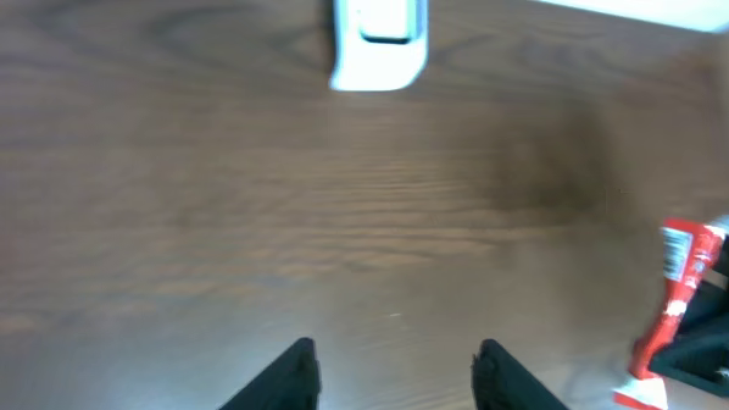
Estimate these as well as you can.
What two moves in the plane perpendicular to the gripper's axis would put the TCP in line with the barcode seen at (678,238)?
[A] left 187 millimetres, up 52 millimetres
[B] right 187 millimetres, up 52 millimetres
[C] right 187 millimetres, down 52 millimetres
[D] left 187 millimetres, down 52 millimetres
C
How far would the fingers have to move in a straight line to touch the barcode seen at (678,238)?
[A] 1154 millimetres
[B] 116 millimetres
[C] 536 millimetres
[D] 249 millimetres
D
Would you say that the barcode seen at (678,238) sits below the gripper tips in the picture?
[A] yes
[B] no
B
